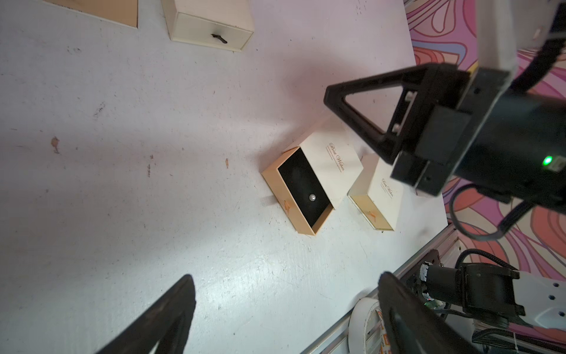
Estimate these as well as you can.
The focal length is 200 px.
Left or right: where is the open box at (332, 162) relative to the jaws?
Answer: That's right.
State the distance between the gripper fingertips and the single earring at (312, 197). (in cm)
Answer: The gap is 15.3 centimetres.
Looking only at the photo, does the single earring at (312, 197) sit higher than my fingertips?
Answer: Yes.
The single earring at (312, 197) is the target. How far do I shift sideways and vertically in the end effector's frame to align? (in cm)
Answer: It's 3.4 centimetres right and 4.6 centimetres down in the gripper's frame.
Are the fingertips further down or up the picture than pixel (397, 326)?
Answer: In the picture, the fingertips appear further up.
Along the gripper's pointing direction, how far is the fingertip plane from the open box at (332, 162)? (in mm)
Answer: The open box at (332, 162) is 175 millimetres ahead.
